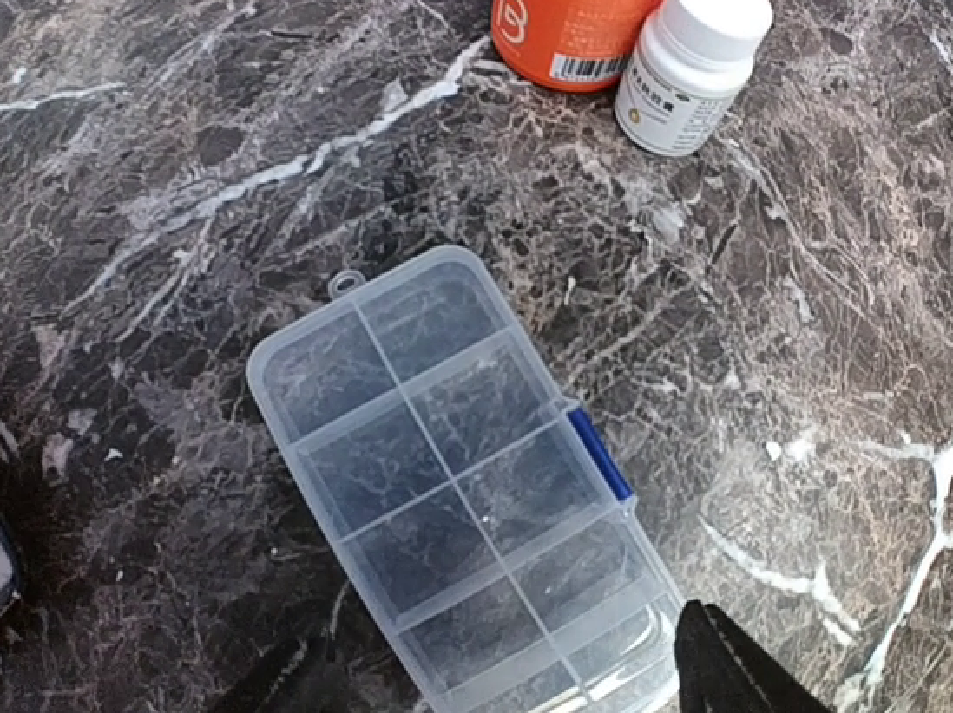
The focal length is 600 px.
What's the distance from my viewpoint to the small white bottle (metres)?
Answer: Approximately 0.143 m.
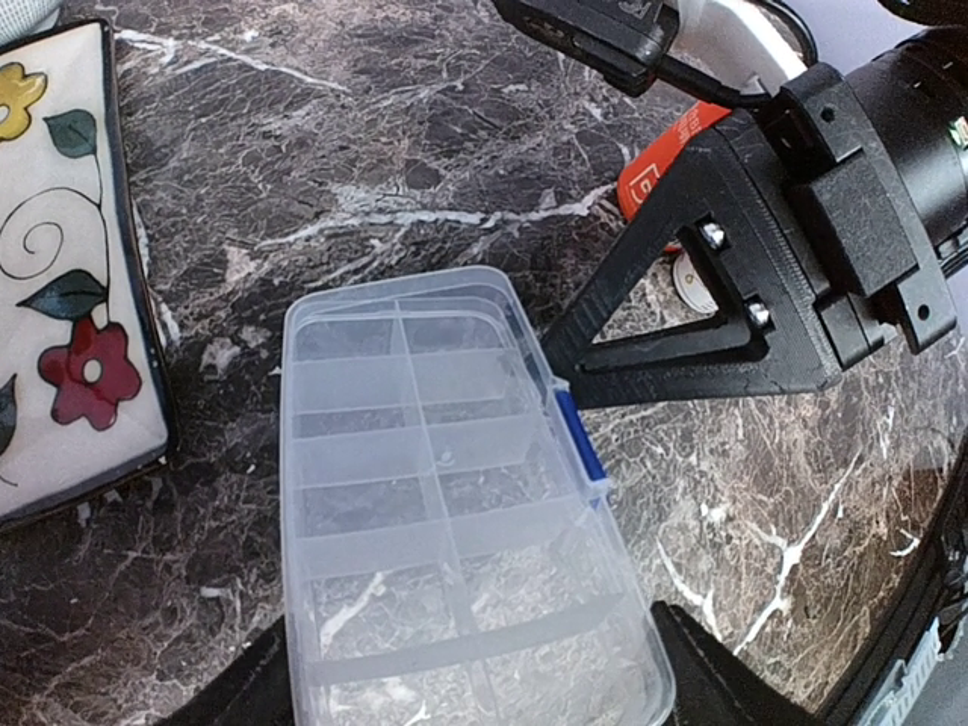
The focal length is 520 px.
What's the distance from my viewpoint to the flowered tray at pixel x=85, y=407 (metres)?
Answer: Approximately 0.139 m.
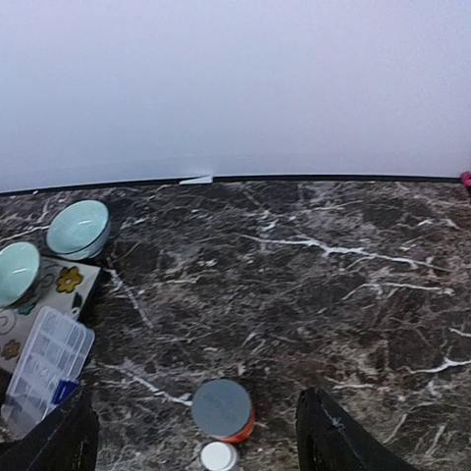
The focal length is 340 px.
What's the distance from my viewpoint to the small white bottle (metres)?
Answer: Approximately 0.270 m.
